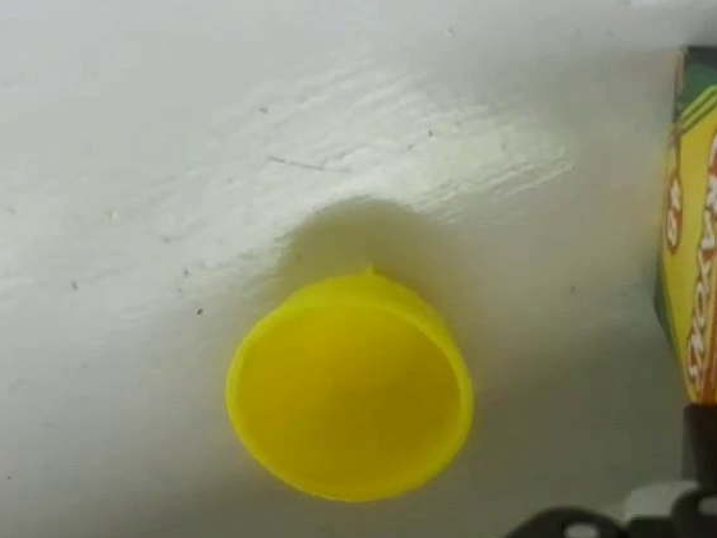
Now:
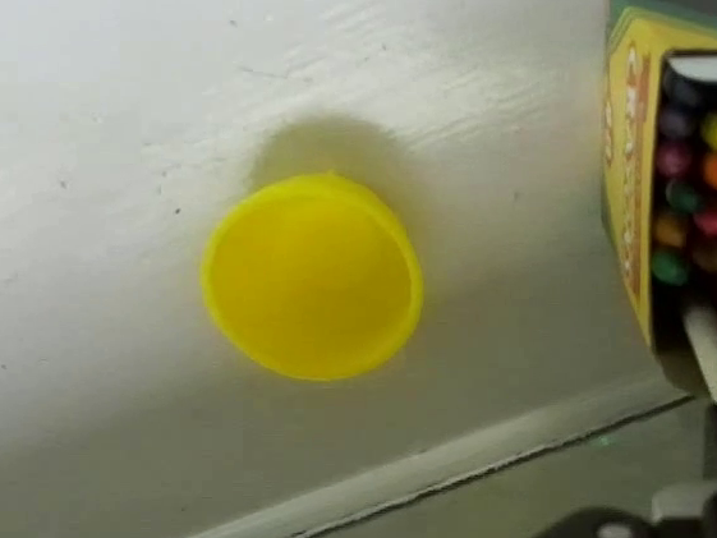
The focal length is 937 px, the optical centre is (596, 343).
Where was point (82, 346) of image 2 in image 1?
[94, 457]
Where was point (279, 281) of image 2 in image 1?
[311, 390]
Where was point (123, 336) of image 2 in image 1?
[139, 445]
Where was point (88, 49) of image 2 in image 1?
[102, 141]
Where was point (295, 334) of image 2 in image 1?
[330, 448]
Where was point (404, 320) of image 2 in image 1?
[452, 435]
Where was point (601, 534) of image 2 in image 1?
on the gripper
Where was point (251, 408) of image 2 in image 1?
[278, 517]
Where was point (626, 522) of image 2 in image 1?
on the gripper
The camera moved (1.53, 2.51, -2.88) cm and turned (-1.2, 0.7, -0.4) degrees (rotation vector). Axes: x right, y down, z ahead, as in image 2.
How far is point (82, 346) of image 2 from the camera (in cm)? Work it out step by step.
Same point in image 1: (94, 457)
Lens distortion: small
Corrected for the turn = (94, 457) rotated by (1.2, -0.7, 0.4) degrees = (80, 434)
Disparity in y = 434 - 346 = 88 px
Pixels from centre = 434 - 343 = 91 px
Depth = (focal length · move down - pixels from centre · move ahead) / disparity = (937 · 2.51 - 91 · (-2.88)) / 88 = (2351.87 - (-262.08)) / 88 = 2613.95 / 88 = 29.7 cm
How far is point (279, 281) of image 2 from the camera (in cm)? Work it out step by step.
Same point in image 1: (311, 390)
Lens distortion: small
Corrected for the turn = (311, 390) rotated by (1.2, -0.7, 0.4) degrees = (298, 368)
Disparity in y = 368 - 281 = 87 px
Pixels from centre = 368 - 343 = 25 px
Depth = (focal length · move down - pixels from centre · move ahead) / disparity = (937 · 2.51 - 25 · (-2.88)) / 87 = (2351.87 - (-72)) / 87 = 2423.87 / 87 = 27.9 cm
